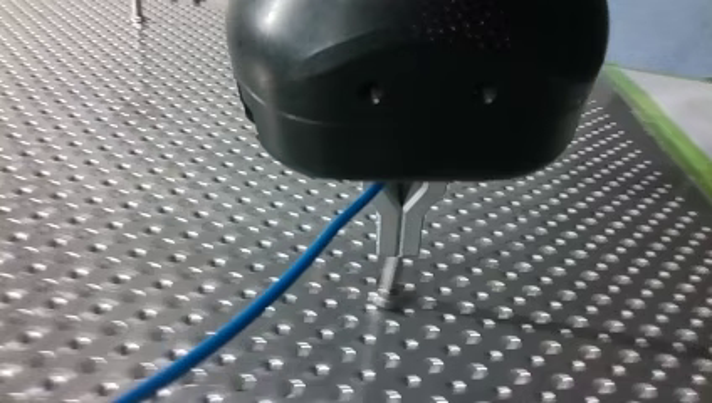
Find the depth of the post at column 390, row 277. I need it in m.
0.248 meters
Say the depth of the spot at pixel column 15, row 91. I need it in m.
0.390 meters
Work out how far the spot at pixel column 22, row 51 is from the camera's viewpoint. I need it in m.
0.457 meters
Depth to the spot at pixel column 118, row 96, please. I need it in m.
0.408 meters
Which sits further from the lens, the spot at pixel column 126, row 78 or the spot at pixel column 157, row 351?
the spot at pixel column 126, row 78
Camera distance of the spot at pixel column 694, row 64 (m)?
0.768 meters
What is the distance between the camera and the spot at pixel column 266, row 383 (m)?
0.208 meters
